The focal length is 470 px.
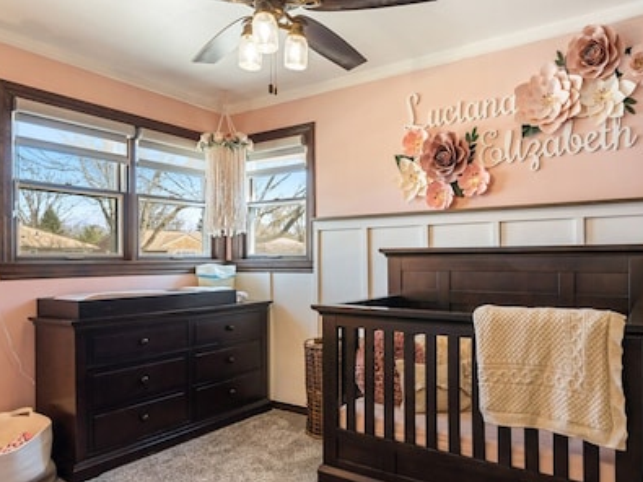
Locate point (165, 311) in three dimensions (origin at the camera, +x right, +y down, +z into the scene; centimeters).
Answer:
(-91, 43, 293)

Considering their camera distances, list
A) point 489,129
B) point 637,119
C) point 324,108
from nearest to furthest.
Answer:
point 637,119 < point 489,129 < point 324,108

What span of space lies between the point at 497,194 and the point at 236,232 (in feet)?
5.98

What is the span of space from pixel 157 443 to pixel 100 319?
810 millimetres

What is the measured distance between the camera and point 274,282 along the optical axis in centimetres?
364

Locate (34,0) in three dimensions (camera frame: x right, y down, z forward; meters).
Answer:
(-1.36, -1.15, 2.48)

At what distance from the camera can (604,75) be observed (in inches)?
90.4

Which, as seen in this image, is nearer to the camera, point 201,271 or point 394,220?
point 394,220

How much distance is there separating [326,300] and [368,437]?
4.18 ft

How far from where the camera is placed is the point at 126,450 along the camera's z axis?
8.82 ft

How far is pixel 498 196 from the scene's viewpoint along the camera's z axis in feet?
8.72

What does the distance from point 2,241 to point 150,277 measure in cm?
92

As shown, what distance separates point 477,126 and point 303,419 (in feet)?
7.41

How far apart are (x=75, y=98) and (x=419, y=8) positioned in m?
2.14

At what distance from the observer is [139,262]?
3408mm

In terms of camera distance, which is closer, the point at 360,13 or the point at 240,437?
the point at 360,13

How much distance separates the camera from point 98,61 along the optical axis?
3184mm

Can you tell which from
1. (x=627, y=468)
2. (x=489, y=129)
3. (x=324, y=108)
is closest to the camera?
(x=627, y=468)

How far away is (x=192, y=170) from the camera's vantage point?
3833 millimetres

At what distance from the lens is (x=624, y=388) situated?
5.07ft

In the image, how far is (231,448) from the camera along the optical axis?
111 inches

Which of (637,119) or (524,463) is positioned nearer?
(524,463)

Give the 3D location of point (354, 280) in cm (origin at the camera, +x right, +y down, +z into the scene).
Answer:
(23, 28, 323)
